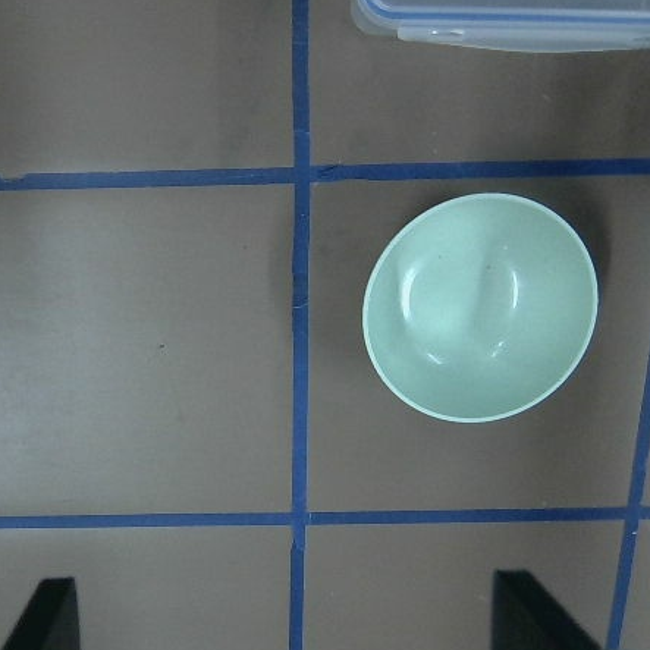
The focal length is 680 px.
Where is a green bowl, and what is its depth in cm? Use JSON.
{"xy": [483, 300], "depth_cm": 44.4}
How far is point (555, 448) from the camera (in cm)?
47.3
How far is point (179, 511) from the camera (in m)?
0.490
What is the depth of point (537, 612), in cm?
12.5
